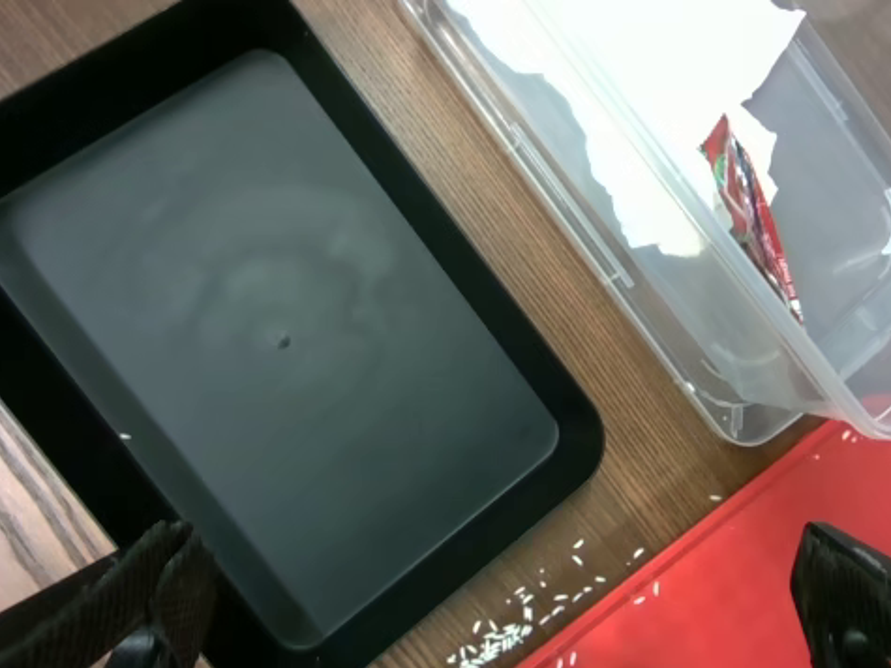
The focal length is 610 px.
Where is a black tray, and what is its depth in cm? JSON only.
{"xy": [229, 312], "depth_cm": 28.6}
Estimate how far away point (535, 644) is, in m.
0.300
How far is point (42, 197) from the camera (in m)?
0.275
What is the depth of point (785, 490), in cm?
32.9
